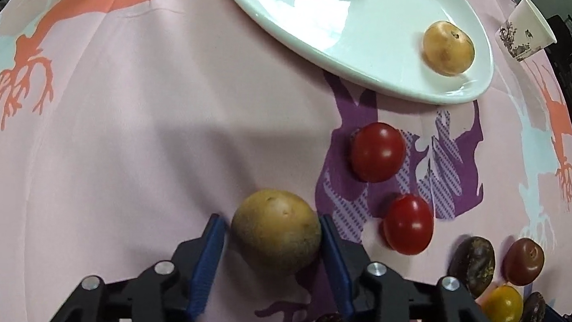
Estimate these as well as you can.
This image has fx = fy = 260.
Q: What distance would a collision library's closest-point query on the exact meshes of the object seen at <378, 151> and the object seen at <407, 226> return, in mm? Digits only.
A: 11
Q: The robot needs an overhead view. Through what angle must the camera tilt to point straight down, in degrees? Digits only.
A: 19
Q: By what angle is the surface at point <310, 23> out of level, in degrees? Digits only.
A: 2
